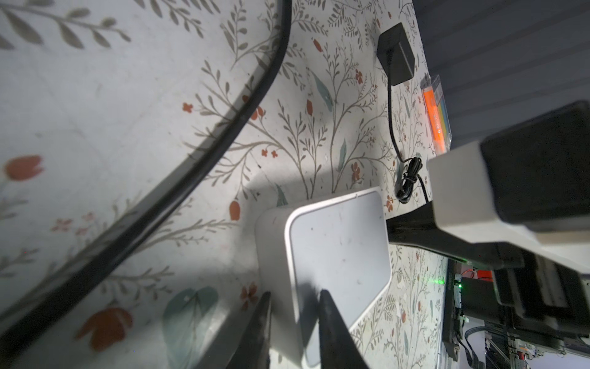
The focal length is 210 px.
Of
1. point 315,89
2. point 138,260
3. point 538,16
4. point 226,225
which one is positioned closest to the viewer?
point 138,260

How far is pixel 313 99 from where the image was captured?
145mm

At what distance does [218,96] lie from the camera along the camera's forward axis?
95 millimetres

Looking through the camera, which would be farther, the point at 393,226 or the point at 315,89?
the point at 393,226

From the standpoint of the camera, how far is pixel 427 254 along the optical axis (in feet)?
1.02

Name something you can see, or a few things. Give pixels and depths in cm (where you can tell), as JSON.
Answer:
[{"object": "thick black cable", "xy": [191, 172]}, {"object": "black adapter", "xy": [397, 54], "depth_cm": 23.1}, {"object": "switch", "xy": [338, 248], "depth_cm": 11.1}]

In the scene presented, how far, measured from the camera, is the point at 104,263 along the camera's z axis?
61 millimetres

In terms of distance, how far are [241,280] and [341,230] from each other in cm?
5.7

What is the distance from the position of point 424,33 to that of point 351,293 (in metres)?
0.54

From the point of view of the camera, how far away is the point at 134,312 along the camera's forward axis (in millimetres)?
67

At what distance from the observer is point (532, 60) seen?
38.5cm

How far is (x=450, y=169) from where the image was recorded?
0.279ft

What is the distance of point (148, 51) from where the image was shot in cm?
7.6

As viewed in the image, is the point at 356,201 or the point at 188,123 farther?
the point at 356,201

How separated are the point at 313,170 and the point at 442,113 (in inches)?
16.32

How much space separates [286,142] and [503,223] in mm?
99

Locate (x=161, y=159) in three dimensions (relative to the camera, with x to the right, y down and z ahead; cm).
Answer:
(-4.9, -0.9, 7.6)

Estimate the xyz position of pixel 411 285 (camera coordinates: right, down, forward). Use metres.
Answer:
(0.142, 0.115, 0.252)
